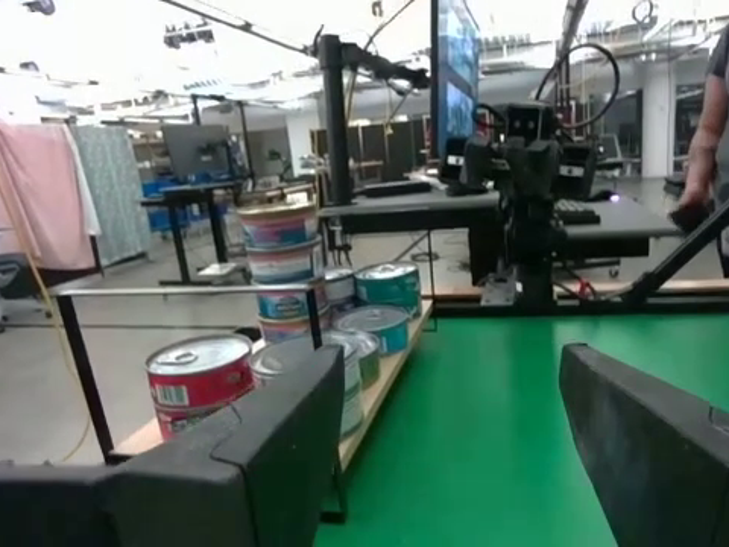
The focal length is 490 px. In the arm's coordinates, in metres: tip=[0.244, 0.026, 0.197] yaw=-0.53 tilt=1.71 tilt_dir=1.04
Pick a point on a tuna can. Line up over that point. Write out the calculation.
Tuna can: at (198, 371)
Where the gripper would land: below the image
Error right in the image ~ -0.182 m
Error up in the image ~ 0.248 m
Image right, in the arm's axes = (cos(yaw), sin(yaw)) = (cos(-0.53), sin(-0.53)) = (0.863, -0.506)
Image up, in the arm's axes = (-sin(yaw), cos(yaw)) = (0.506, 0.863)
Move = error right * image right + error up * image up = -0.182 * (0.863, -0.506) + 0.248 * (0.506, 0.863) = (-0.032, 0.306) m
Target = tip + move = (0.244, 0.026) + (-0.032, 0.306) = (0.212, 0.332) m
Length of the move = sqrt((-0.032)**2 + 0.306**2) = 0.308 m
Already lined up (within 0.02 m)? 0.308 >= 0.02, so no
